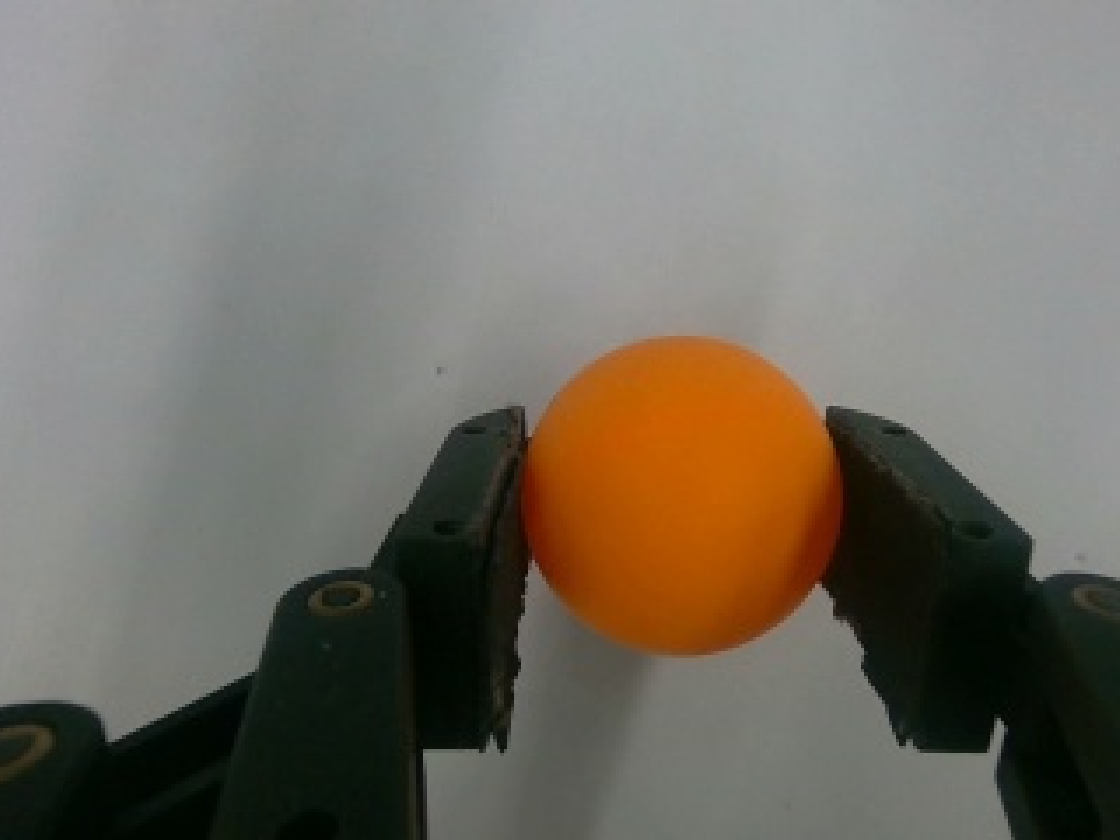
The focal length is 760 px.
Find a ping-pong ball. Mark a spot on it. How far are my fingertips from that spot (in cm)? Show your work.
Where the fingertips would meet: pixel (674, 470), depth ≈ 11.4 cm
Ping-pong ball: pixel (684, 470), depth ≈ 7.6 cm
Ahead = object depth - fingertip depth = 7.6 - 11.4 = -3.8 cm
Right of the fingertips ≈ -0.2 cm
Down from the fingertips ≈ -0.2 cm
Distance = sqrt(ahead^2 + right^2 + down^2) = sqrt((-3.8)^2 + (-0.2)^2 + (-0.2)^2) = 3.8 cm
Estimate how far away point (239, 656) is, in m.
0.150
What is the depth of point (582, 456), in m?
0.079
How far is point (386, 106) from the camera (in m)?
0.146
